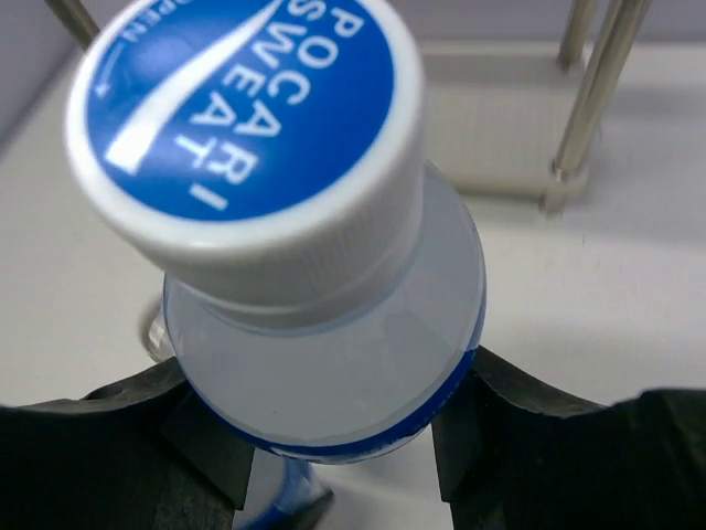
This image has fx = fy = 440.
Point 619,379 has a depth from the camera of 15 inches.
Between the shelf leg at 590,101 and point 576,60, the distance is 7 inches.
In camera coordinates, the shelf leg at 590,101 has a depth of 13 inches.
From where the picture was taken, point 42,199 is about 24 inches away.
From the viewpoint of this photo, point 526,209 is 19 inches away.
